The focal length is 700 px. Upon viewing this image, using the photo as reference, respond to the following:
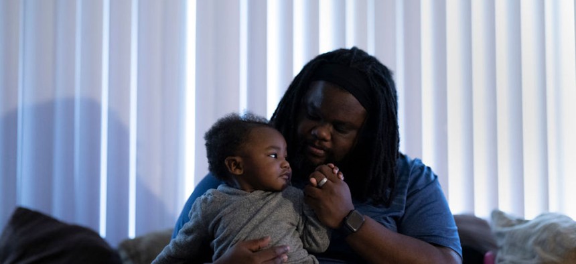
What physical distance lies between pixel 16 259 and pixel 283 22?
138cm

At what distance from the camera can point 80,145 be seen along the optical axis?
9.53ft

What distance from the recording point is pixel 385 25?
116 inches

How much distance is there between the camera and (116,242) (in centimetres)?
291

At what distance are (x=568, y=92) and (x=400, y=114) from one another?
0.75 m

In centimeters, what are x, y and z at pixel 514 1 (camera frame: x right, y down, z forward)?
(98, -56, 302)

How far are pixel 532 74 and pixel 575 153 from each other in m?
0.39

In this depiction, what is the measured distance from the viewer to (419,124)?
9.72 ft

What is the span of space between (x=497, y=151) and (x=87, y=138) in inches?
68.6

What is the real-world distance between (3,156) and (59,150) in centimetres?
24

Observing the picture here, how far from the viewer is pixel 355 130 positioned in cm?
199

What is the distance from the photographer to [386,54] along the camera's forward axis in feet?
9.68

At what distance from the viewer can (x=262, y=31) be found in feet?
9.50

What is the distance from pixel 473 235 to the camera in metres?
2.42

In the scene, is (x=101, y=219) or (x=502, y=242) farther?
(x=101, y=219)

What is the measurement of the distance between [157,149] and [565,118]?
5.77ft

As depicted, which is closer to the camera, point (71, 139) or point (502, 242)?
point (502, 242)

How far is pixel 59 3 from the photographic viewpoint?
295 cm

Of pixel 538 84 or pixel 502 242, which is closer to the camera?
pixel 502 242

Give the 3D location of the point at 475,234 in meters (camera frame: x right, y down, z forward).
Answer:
(0.65, 0.35, 2.43)

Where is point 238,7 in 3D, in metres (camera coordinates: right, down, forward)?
(-0.20, -0.51, 2.89)
